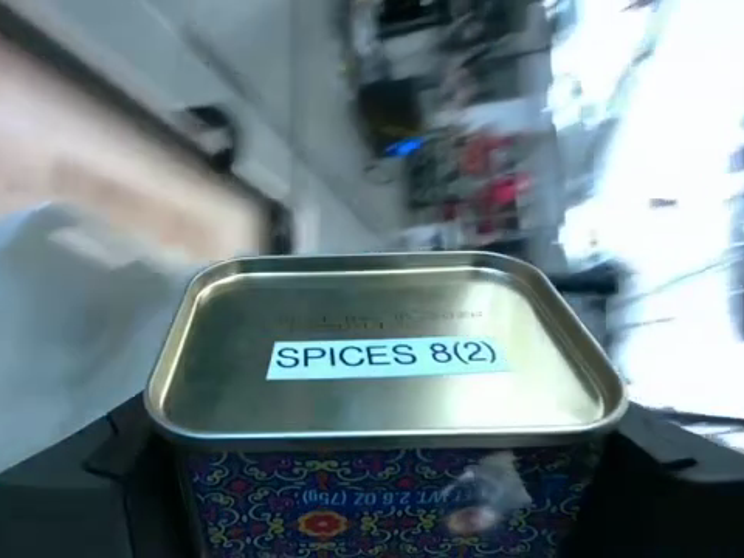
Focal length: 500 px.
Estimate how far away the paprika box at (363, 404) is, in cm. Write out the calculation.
True size ≈ 6.7 cm
Edges: (146, 404), (626, 404)
Size in the image = 626 − 146 = 480 px
Depth = focal length × true size ÷ size in the image = 500 × 6.7 ÷ 480 = 7.0 cm
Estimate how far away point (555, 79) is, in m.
4.104
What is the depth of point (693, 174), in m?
3.264
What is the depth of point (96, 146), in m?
0.399
